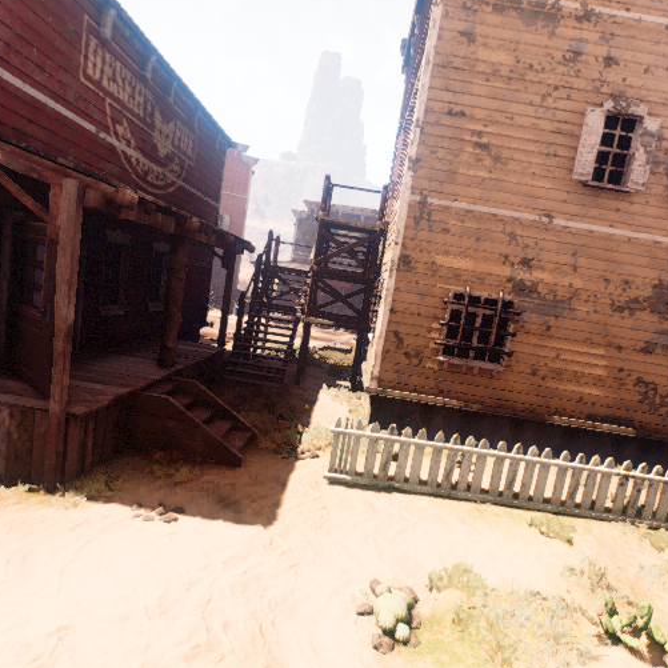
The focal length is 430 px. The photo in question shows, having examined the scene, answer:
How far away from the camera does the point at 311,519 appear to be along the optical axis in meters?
5.45

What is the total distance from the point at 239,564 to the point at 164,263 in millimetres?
8953

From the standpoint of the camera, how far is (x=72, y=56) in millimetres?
7087

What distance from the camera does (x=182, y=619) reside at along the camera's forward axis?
3.59 metres

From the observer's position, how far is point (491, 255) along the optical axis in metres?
8.67

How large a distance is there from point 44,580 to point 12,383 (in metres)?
3.20

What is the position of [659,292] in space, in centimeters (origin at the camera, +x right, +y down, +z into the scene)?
(676, -85, 855)

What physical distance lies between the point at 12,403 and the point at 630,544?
842cm

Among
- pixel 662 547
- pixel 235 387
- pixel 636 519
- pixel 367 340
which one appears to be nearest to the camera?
pixel 662 547

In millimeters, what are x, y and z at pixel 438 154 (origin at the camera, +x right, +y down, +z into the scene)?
(2102, -3590, 8519)

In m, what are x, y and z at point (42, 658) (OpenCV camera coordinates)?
(-2.08, 2.32, 3.11)

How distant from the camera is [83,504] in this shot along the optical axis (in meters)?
5.04

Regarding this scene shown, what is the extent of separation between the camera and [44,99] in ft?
21.8

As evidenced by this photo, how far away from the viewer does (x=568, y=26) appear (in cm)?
815

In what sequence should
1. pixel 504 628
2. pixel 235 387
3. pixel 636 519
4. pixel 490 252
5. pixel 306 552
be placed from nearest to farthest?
pixel 504 628, pixel 306 552, pixel 636 519, pixel 490 252, pixel 235 387

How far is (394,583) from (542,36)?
32.2 ft

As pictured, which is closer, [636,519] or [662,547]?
[662,547]

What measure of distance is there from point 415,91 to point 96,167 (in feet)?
23.0

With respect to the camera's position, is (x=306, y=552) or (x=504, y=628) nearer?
(x=504, y=628)

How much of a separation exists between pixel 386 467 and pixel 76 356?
5832 mm

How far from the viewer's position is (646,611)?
378 centimetres

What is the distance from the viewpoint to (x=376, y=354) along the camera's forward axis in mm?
8974

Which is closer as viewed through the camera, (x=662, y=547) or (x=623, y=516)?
(x=662, y=547)
